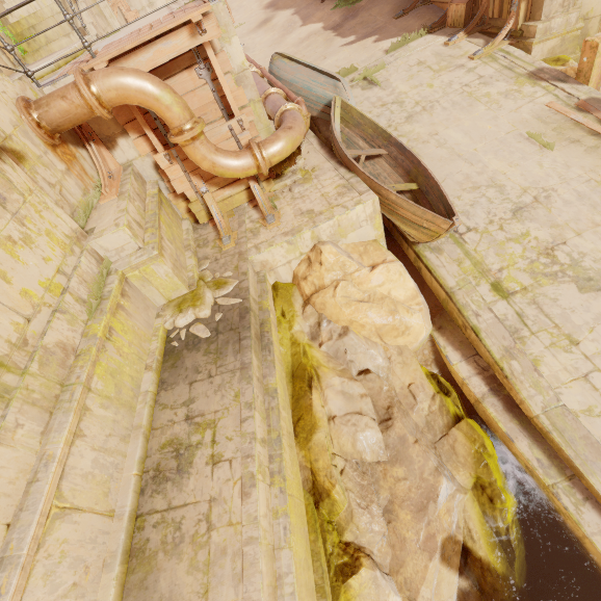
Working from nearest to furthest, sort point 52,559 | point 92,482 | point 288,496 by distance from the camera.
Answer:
1. point 52,559
2. point 92,482
3. point 288,496

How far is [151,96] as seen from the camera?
18.1 feet

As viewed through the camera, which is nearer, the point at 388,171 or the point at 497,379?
the point at 497,379

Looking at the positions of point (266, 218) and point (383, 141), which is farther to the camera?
point (383, 141)

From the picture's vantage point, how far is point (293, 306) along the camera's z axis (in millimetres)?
6876

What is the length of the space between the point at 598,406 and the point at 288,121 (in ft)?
24.4

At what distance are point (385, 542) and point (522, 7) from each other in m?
13.5

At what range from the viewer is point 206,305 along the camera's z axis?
230 inches

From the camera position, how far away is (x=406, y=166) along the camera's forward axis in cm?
820

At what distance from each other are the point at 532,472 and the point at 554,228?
183 inches

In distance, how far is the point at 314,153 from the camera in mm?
8492

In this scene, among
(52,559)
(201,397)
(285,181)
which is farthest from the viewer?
(285,181)

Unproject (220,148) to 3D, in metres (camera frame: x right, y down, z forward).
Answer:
(-1.58, -3.02, 6.67)

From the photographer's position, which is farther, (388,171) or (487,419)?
(388,171)

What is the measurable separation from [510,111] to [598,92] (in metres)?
1.90

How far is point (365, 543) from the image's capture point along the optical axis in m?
4.56

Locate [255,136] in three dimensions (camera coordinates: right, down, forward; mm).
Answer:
(-989, -3581, 7365)

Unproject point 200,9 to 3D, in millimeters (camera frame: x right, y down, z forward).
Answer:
(-1583, -4585, 5359)

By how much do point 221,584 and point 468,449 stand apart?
4194 mm

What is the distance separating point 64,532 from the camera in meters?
3.31

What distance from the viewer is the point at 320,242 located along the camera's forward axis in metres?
6.75

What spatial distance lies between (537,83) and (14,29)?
15.0m

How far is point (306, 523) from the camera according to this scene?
4.53 m
